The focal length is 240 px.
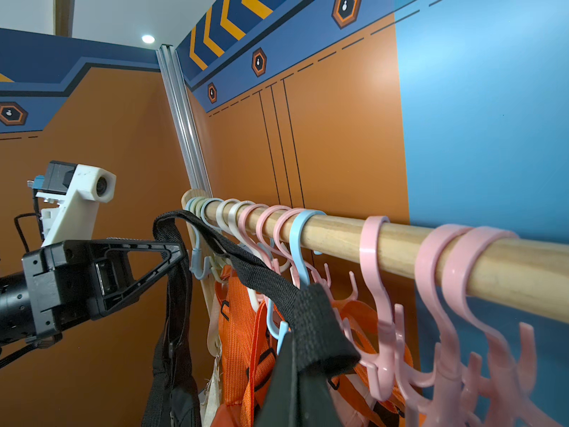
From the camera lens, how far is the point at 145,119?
669 mm

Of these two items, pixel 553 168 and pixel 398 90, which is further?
pixel 398 90

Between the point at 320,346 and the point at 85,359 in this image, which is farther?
the point at 85,359

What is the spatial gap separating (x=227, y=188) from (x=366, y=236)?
1.944 ft

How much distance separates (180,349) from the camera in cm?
36.5

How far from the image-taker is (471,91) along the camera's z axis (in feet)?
0.828

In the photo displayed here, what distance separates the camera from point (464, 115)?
0.858ft

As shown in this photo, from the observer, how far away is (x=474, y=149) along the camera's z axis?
26.5 centimetres

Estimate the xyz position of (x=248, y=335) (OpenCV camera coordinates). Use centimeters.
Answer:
(-4.4, 14.2, 30.6)

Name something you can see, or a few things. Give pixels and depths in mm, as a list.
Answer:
- blue hook (298, 251): 189 mm

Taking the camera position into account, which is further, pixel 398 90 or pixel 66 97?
pixel 66 97

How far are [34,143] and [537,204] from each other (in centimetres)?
86.1

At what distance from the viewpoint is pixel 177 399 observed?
0.357 meters

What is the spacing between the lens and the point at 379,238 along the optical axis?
0.142 metres

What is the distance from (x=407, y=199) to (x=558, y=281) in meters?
0.268

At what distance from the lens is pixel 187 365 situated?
37.6cm

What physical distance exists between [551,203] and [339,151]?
261 mm

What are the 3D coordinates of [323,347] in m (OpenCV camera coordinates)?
(0.013, 0.040, 0.077)
